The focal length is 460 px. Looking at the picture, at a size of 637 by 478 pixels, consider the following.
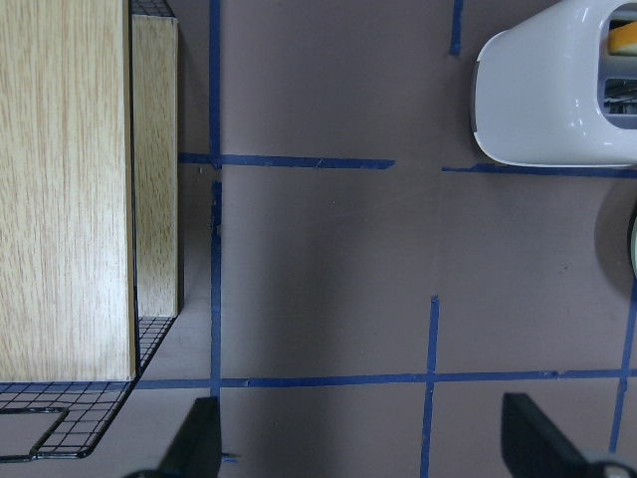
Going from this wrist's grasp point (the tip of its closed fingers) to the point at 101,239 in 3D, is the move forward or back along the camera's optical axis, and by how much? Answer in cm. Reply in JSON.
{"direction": "forward", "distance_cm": 14.1}

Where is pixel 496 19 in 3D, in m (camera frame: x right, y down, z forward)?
(0.179, -0.226, 0.475)

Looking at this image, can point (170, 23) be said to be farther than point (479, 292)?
No

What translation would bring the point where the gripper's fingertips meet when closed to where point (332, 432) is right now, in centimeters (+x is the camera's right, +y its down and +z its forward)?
(0.0, 16.3, 36.3)

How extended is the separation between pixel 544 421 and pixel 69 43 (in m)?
0.318

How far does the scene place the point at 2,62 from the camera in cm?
28.1

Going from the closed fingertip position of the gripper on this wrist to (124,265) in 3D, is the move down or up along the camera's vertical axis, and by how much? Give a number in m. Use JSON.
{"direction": "up", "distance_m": 0.040}

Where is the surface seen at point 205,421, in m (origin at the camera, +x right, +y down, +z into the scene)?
(-0.033, 0.052, 0.130)

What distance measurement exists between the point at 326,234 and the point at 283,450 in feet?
0.822

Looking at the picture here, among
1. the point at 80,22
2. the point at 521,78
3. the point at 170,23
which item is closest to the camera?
the point at 80,22

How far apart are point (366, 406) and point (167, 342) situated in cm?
23.2

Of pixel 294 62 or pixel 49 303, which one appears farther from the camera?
pixel 294 62

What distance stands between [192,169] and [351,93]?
0.179 m

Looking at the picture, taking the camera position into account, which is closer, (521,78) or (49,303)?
(49,303)

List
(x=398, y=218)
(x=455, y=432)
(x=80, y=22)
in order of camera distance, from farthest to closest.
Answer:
1. (x=455, y=432)
2. (x=398, y=218)
3. (x=80, y=22)

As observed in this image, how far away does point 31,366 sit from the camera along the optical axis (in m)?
0.309

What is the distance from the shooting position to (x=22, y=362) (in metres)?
0.308

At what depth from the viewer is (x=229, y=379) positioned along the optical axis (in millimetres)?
500

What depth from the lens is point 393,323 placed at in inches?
20.19

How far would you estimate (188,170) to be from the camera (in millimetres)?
461

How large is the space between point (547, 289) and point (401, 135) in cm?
24.7

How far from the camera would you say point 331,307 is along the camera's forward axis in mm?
502

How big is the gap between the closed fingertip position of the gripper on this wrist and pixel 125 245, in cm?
20.9

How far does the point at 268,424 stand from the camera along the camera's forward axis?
513 millimetres

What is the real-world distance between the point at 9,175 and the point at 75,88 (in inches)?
2.74

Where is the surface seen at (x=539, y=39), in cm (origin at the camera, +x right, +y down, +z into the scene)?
(16.3, -14.9, 34.4)

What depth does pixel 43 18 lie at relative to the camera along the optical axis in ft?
0.918
